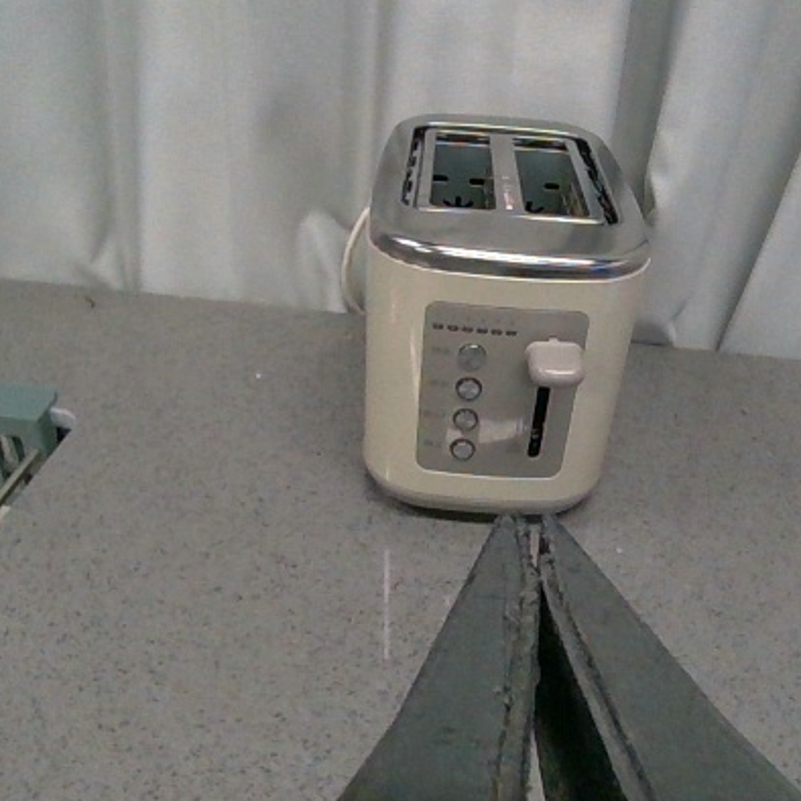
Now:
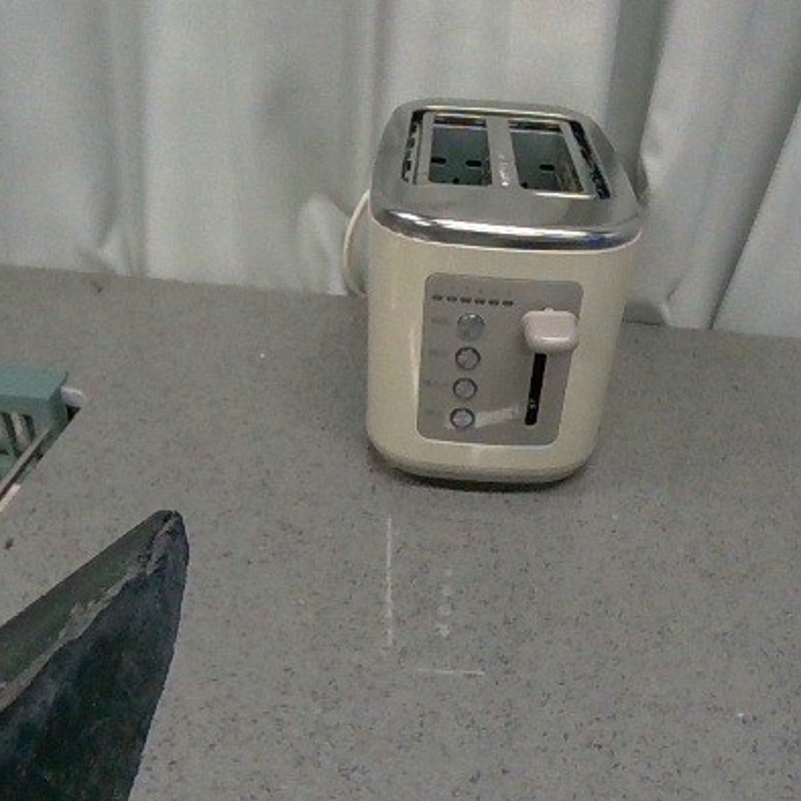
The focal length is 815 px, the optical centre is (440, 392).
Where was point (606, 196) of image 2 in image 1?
[614, 221]
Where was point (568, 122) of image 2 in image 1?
[574, 141]
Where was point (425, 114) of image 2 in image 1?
[427, 131]
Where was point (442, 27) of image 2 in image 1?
[445, 41]
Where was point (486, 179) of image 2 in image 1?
[490, 200]
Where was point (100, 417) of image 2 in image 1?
[90, 440]
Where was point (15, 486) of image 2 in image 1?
[3, 509]
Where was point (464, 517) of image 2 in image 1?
[464, 550]
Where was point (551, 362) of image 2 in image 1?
[555, 395]
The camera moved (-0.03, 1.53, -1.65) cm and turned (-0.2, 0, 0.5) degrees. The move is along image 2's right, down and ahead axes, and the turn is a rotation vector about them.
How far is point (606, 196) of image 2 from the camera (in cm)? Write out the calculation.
Match in image 1: (614, 221)
Lens distortion: small
Without the rotation = (614, 221) rotated by (0.2, 0, -0.5) degrees = (613, 217)
Shift in y = 217 − 196 = 21 px
Pixels from centre = 217 − 392 = -175 px
Depth = (focal length × move down − pixels from centre × move ahead) ÷ shift = (815 × 1.53 − (-175) × (-1.65)) ÷ 21 = (1246.95 − 288.75) ÷ 21 = 958.2 ÷ 21 = 45.6 cm
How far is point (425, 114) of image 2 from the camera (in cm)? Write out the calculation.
Match in image 1: (427, 131)
Lens distortion: small
Without the rotation = (427, 131) rotated by (0.2, 0, -0.5) degrees = (425, 128)
Shift in y = 128 − 114 = 14 px
Pixels from centre = 128 − 392 = -264 px
Depth = (focal length × move down − pixels from centre × move ahead) ÷ shift = (815 × 1.53 − (-264) × (-1.65)) ÷ 14 = (1246.95 − 435.6) ÷ 14 = 811.35 ÷ 14 = 58.0 cm
